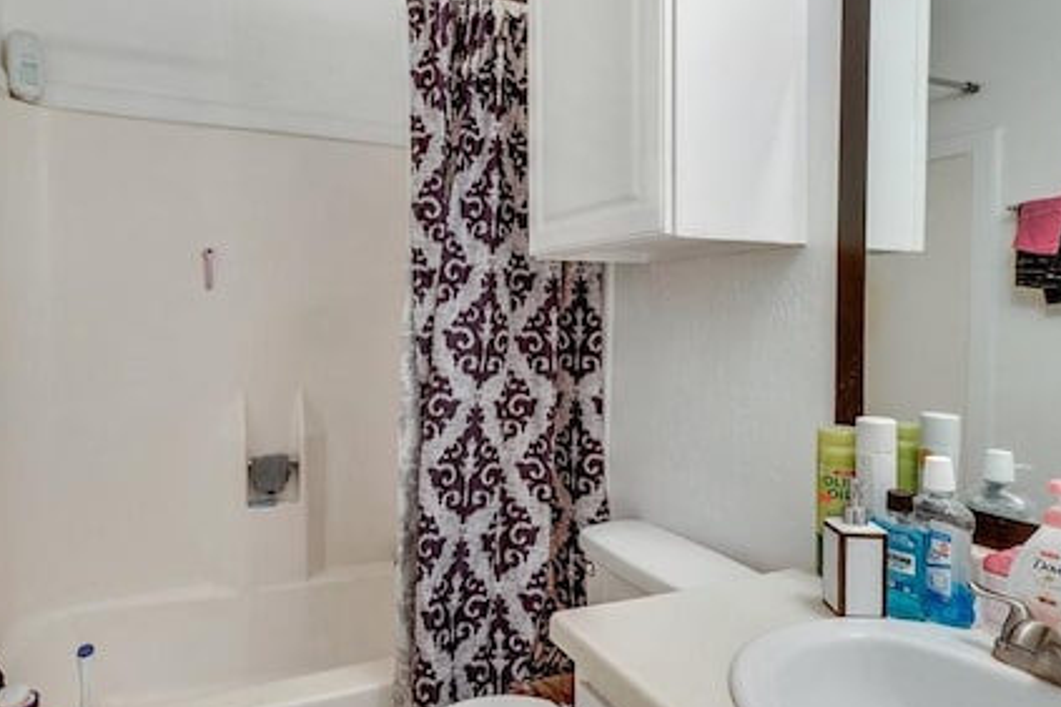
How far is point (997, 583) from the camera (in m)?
0.81
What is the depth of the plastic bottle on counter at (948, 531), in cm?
84.6
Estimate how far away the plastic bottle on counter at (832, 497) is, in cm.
101.3
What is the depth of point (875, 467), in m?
0.95
